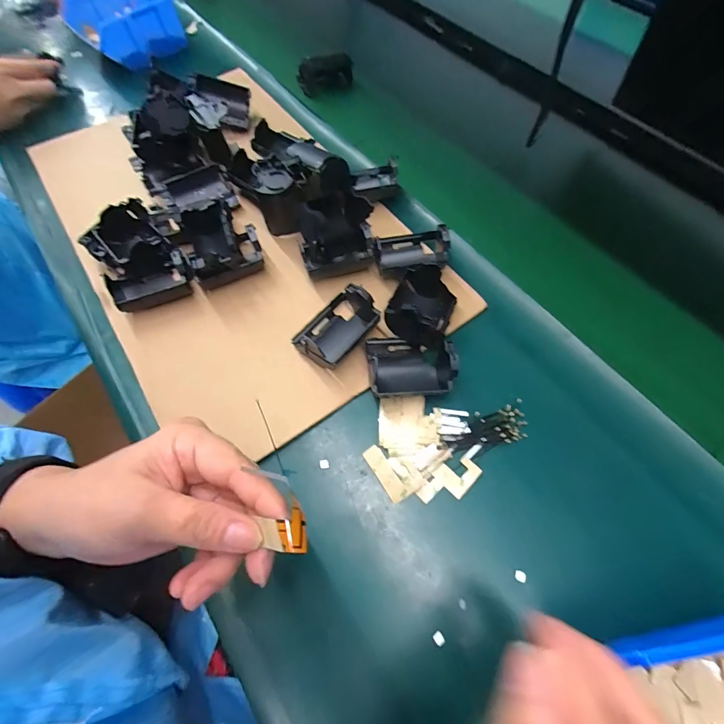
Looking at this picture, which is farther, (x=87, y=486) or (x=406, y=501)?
(x=406, y=501)

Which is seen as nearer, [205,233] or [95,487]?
[95,487]

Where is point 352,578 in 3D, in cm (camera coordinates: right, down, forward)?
(-0.6, 15.5, 28.4)

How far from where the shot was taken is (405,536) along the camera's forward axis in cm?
28.9

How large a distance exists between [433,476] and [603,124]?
1.989 feet

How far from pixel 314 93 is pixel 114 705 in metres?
0.680

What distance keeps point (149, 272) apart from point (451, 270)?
287 mm

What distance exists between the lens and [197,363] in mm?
361

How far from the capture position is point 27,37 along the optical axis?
0.687 m

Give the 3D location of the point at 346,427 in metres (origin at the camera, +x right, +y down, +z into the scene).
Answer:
(-0.013, 0.055, 0.325)

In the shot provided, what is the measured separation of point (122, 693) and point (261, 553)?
3.26 inches

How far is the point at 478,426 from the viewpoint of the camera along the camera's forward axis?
316 millimetres

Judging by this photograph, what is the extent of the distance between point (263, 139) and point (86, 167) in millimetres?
294

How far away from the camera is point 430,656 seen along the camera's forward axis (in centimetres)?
25.7

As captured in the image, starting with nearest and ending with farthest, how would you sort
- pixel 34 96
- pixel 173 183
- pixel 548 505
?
pixel 548 505
pixel 173 183
pixel 34 96

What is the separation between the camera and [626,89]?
1.549 feet

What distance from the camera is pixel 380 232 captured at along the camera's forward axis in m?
0.407

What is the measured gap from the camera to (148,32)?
0.558 meters

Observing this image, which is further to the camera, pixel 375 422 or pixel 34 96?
pixel 34 96

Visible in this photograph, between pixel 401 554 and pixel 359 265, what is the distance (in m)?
0.256

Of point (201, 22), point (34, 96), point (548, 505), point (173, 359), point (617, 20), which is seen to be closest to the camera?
point (548, 505)

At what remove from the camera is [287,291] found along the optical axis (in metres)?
0.386

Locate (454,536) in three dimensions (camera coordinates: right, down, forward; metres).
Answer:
(0.068, 0.127, 0.286)
